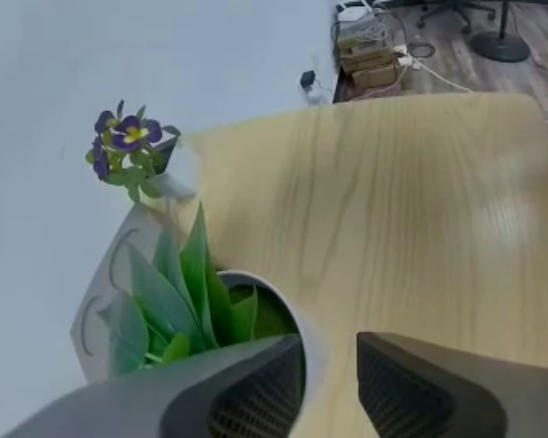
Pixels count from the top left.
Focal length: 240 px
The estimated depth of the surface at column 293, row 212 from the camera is 26.3 centimeters.
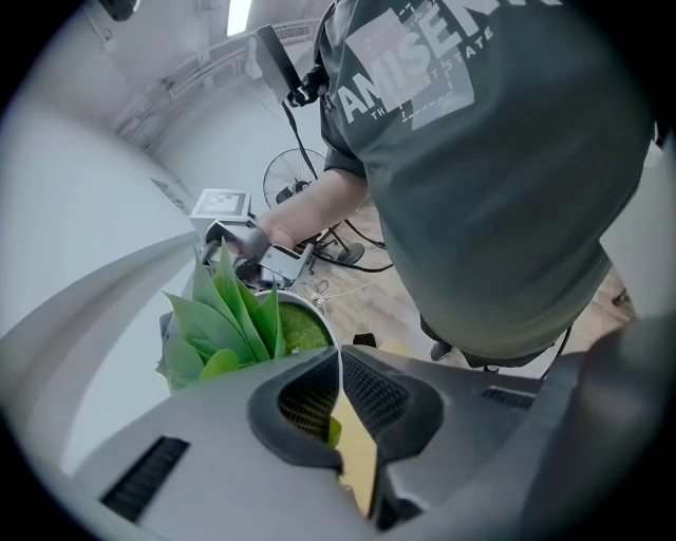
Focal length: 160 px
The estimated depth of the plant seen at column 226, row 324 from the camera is 10.1 centimeters.
